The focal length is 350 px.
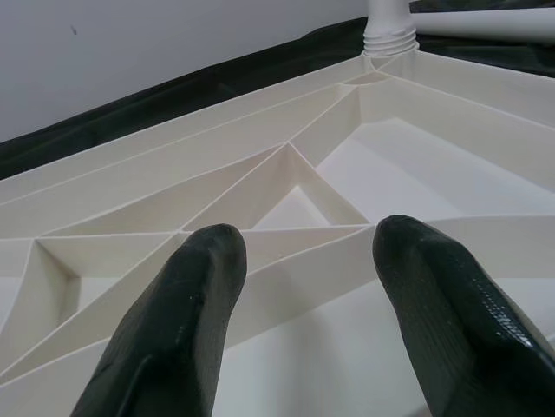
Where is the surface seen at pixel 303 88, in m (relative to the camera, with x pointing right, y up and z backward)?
(0.019, 0.106, -0.319)

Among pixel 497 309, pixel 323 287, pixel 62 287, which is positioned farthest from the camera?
pixel 62 287

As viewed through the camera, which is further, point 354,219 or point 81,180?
point 81,180

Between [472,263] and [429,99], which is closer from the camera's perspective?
[472,263]

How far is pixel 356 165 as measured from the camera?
24.6cm

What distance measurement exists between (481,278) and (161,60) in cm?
59.0

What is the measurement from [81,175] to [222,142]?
4.29 inches

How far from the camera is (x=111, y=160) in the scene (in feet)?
0.96

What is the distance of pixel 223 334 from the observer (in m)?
0.08

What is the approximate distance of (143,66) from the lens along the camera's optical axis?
1.799ft

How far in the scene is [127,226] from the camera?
21.8cm

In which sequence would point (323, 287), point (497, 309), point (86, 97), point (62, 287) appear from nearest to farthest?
point (497, 309), point (323, 287), point (62, 287), point (86, 97)

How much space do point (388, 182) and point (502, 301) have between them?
16.6 centimetres

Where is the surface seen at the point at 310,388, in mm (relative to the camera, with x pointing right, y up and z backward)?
(11, -67, -130)

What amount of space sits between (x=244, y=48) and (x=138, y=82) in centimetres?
18.0

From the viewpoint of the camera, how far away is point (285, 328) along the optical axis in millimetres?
155

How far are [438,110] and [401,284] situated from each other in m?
0.20

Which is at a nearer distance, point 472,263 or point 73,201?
point 472,263

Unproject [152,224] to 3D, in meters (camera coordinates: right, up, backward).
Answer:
(-0.081, -0.012, -0.222)

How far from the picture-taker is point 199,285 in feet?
0.22

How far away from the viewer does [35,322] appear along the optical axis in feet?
0.58

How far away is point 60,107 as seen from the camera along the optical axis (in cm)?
52.7
